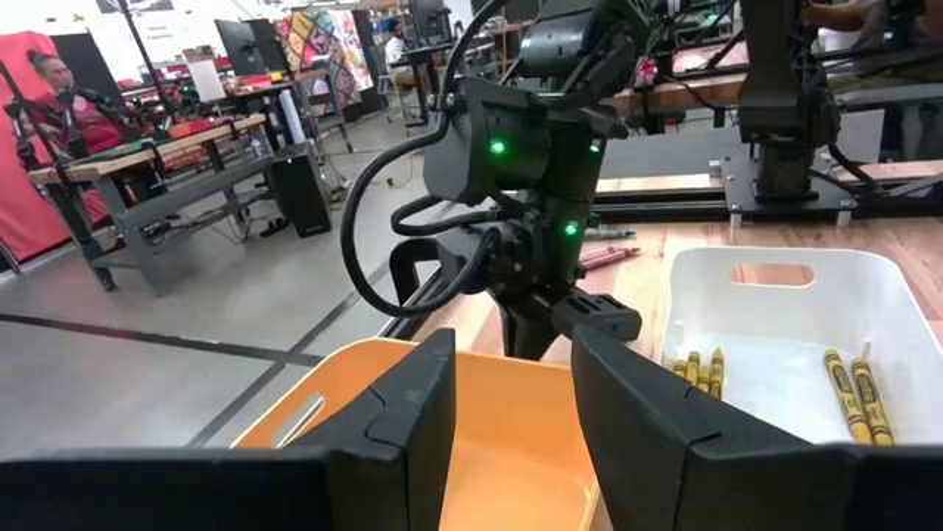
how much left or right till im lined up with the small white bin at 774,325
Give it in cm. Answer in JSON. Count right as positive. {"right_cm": 22.4}
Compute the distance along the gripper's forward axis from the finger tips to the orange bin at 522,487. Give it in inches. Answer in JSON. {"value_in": 5.6}
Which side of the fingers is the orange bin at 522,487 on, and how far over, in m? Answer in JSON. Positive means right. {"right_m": 0.020}
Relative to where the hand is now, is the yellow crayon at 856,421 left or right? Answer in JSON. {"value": "right"}
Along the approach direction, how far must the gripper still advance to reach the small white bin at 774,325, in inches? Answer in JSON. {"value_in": 9.4}
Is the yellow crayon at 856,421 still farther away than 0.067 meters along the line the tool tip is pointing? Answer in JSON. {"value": true}
